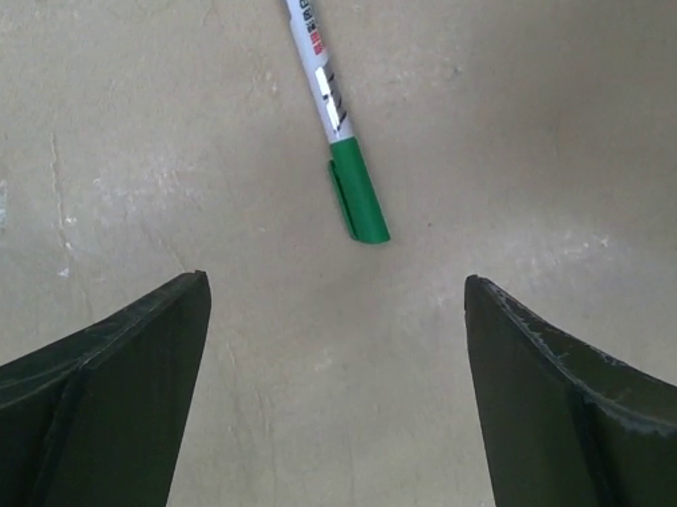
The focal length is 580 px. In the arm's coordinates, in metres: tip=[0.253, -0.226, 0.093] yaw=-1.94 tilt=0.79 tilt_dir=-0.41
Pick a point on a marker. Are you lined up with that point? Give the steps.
Marker: at (361, 210)
Where the gripper would land if lowered straight down: (334, 245)
Gap right in the image ≈ 0.010 m
Gap up in the image ≈ 0.015 m
Image right, in the arm's axes = (cos(yaw), sin(yaw)) = (cos(-1.94), sin(-1.94)) = (-0.361, -0.933)
Image up, in the arm's axes = (-sin(yaw), cos(yaw)) = (0.933, -0.361)
Move = gap right × image right + gap up × image up = 0.010 × (-0.361, -0.933) + 0.015 × (0.933, -0.361) = (0.010, -0.015) m
New position = tip + move = (0.253, -0.226) + (0.010, -0.015) = (0.263, -0.241) m
Distance to move = √(0.010² + (-0.015)²) = 0.018 m
Lined up (within 0.02 m)? 0.018 < 0.02, so yes
